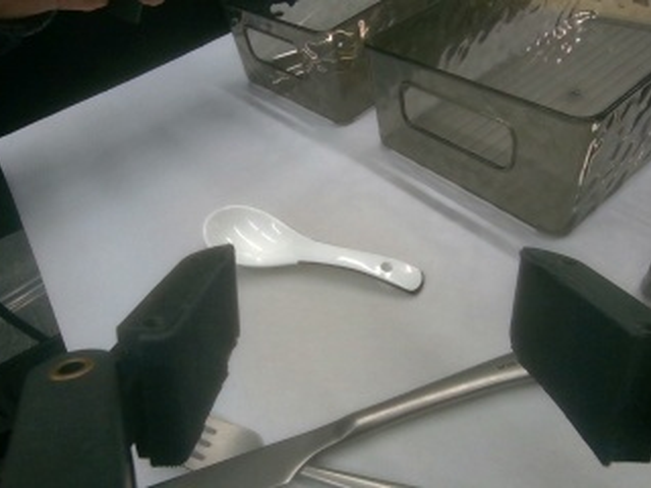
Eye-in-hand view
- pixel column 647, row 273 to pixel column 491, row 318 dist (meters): 0.074
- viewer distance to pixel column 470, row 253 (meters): 0.245
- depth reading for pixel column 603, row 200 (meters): 0.245
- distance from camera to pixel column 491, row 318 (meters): 0.215
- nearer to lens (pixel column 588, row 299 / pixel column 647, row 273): pixel column 588, row 299
